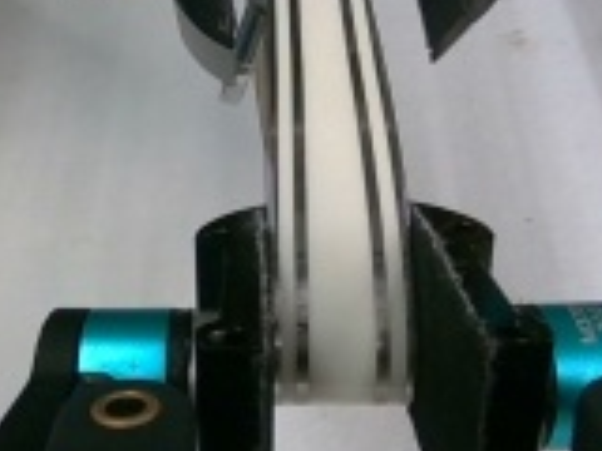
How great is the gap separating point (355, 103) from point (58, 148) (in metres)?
0.24

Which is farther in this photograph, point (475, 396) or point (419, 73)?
point (419, 73)

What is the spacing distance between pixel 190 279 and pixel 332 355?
0.20 metres

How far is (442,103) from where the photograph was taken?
340 millimetres

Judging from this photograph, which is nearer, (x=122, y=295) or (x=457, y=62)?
(x=122, y=295)

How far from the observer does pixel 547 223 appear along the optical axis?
0.30m

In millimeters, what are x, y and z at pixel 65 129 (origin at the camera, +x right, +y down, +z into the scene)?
(-93, -38, 320)

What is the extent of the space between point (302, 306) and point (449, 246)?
1.6cm

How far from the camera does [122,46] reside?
0.35m

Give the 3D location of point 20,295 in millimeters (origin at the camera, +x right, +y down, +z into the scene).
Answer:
(-95, 23, 269)

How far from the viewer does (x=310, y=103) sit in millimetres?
102

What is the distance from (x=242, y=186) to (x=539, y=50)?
15.1 cm

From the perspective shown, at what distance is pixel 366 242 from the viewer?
85 mm

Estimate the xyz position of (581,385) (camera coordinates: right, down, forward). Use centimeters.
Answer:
(2.4, 1.4, 7.2)

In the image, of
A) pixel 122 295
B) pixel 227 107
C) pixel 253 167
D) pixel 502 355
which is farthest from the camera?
pixel 227 107

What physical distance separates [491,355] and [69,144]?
10.68 inches

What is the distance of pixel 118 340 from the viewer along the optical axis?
73mm

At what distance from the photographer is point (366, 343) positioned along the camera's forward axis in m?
0.08

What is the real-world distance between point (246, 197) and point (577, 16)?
185 millimetres

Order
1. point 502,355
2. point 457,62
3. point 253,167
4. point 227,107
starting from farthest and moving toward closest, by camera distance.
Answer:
point 457,62
point 227,107
point 253,167
point 502,355

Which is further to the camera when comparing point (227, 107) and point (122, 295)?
point (227, 107)

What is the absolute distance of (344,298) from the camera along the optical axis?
3.29 inches

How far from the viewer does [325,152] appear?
96mm
